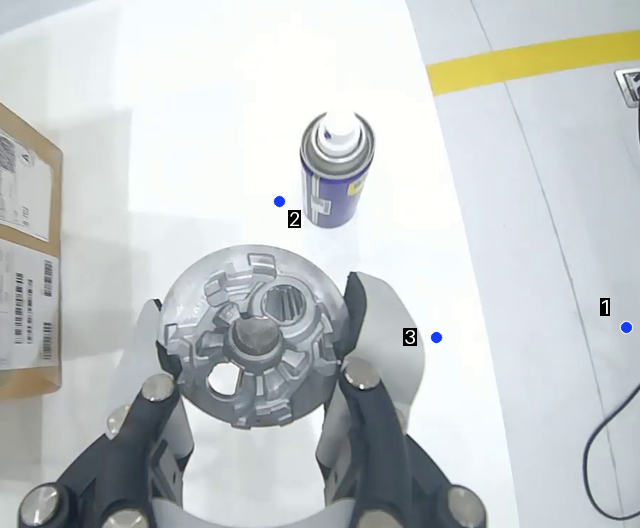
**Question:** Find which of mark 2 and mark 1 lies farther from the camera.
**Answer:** mark 1

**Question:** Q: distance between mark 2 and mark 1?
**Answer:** 39.0 in

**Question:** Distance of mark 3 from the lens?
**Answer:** Mark 3 sits about 11.0 in away.

